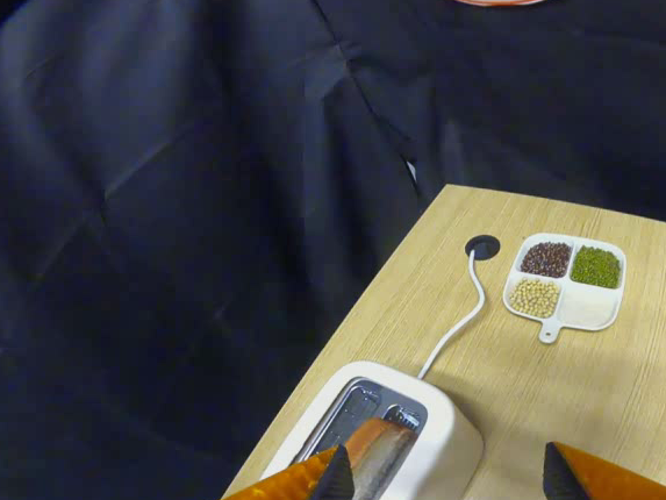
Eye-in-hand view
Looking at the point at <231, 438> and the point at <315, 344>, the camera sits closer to the point at <231, 438>.
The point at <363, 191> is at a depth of 0.916 m.
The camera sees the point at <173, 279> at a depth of 0.731 m.
